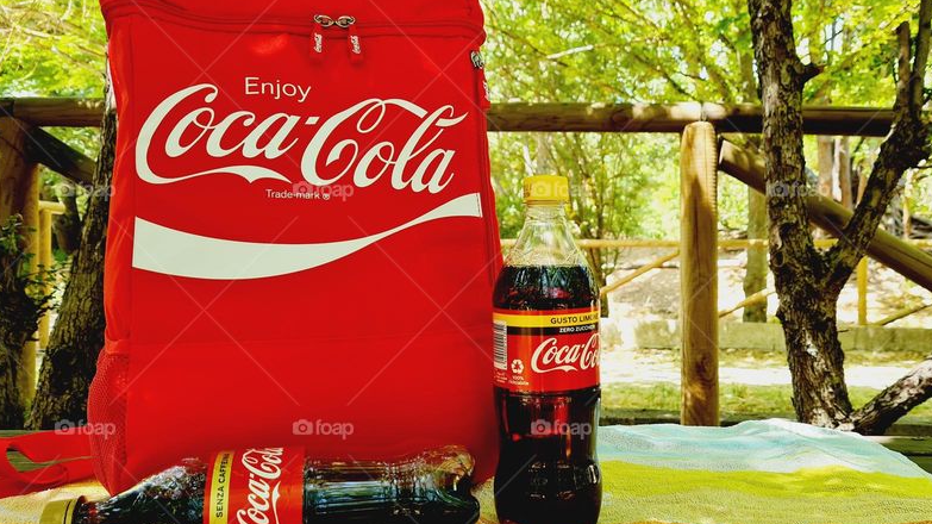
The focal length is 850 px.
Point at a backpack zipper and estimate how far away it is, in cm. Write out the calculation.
Position in the image: (296, 23)
Edges: (107, 12), (482, 33)
Apparent size = √((482 − 107)² + (33 − 12)²) = 376 px
Physical size ≈ 25.5 cm
Distance from the camera = focal length × physical size ÷ apparent size = 850 × 25.5 ÷ 376 = 57.6 cm
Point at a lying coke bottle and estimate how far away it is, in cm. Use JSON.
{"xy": [277, 516], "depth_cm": 46.2}
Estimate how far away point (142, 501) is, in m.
0.47
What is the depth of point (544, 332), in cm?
51.6
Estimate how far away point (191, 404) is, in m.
0.54
